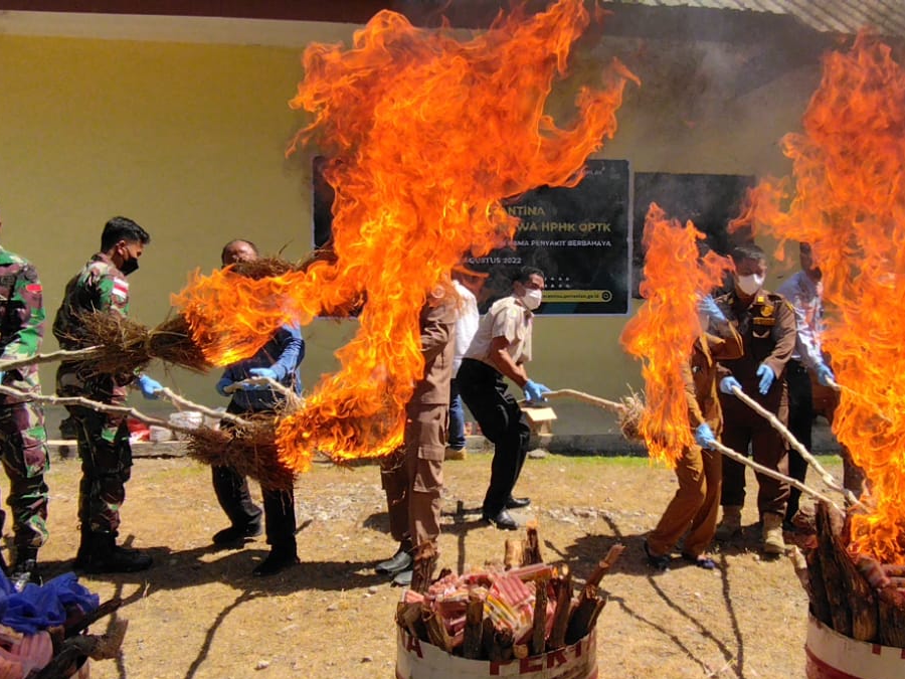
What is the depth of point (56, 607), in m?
2.990
